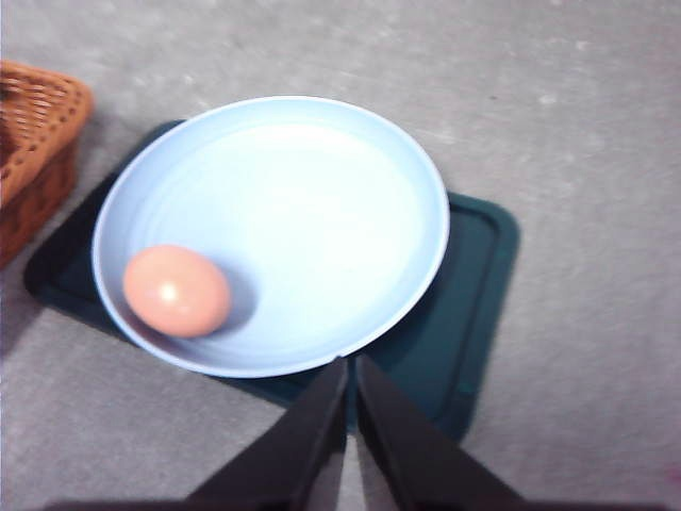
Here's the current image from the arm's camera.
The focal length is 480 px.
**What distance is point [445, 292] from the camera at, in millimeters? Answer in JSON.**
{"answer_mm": 269}

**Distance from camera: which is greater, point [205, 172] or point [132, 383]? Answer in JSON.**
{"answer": "point [205, 172]"}

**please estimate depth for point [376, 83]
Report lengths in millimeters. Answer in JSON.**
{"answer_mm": 386}

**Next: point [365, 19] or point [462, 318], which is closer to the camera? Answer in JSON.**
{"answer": "point [462, 318]"}

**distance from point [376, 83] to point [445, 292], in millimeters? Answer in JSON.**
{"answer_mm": 199}

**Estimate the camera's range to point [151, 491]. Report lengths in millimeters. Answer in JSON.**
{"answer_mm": 216}

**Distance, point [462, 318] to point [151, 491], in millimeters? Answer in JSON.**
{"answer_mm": 171}

